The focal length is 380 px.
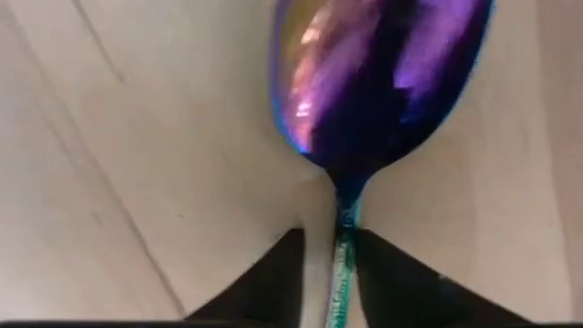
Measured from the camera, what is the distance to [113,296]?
10.9 centimetres

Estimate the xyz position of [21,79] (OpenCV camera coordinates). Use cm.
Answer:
(-6.0, -1.9, 8.5)

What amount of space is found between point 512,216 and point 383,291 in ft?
0.16

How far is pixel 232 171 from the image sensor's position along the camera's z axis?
0.10m

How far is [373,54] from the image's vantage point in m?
0.08

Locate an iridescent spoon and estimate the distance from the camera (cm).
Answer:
(380, 62), 7.9 cm

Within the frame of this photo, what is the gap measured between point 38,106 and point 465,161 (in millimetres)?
104

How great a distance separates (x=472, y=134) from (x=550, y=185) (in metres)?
0.03

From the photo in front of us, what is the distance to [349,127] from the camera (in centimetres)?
8.4

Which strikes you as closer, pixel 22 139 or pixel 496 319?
pixel 496 319

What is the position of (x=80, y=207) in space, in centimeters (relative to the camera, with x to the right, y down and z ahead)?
(-5.5, 1.1, 9.7)

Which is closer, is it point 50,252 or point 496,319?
point 496,319

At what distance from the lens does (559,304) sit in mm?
116

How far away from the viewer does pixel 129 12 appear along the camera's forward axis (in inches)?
3.15

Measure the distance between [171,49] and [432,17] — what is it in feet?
0.18

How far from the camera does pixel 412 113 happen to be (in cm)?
8.3

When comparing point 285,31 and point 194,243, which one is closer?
point 285,31

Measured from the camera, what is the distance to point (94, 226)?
3.92 inches
